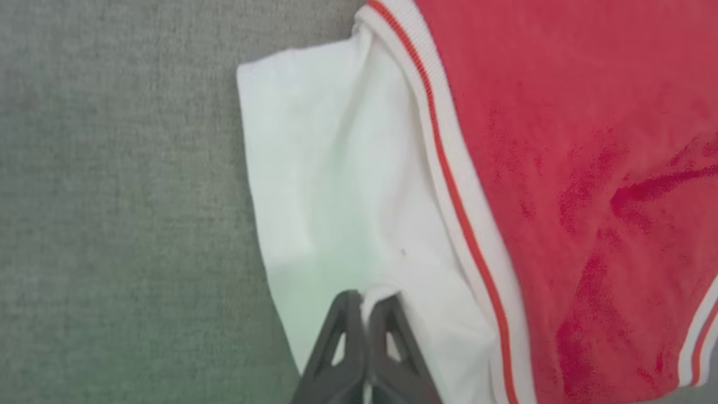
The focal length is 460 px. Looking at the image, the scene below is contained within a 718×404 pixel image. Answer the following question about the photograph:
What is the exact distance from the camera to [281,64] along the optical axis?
14.7 cm

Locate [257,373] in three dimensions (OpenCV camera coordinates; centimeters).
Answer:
(-3.0, 5.1, 13.3)

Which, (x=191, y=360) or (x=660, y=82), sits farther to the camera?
(x=660, y=82)

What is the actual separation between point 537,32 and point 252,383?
16.5 centimetres

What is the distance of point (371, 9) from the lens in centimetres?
15.8

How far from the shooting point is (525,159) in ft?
0.546

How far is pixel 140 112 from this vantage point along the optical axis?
0.441ft

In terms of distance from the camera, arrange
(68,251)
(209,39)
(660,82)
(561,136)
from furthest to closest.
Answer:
1. (660,82)
2. (561,136)
3. (209,39)
4. (68,251)

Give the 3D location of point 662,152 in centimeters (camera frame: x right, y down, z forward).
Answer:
(12.3, -2.0, 18.4)

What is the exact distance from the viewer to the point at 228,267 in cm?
13.5

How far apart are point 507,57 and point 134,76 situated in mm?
126

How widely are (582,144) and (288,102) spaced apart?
11.1cm

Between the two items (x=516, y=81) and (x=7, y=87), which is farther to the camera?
(x=516, y=81)

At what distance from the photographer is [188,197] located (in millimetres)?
134

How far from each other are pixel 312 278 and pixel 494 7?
0.406 ft

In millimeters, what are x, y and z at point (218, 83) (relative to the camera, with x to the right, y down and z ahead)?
(-42, -35, 143)

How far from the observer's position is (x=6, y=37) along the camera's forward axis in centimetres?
12.7

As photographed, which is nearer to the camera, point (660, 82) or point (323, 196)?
point (323, 196)

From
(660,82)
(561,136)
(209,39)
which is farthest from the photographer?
(660,82)

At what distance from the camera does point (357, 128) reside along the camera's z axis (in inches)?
5.62

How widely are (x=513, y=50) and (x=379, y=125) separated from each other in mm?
70

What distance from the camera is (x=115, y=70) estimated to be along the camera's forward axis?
0.441ft

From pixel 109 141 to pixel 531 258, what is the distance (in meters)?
0.134
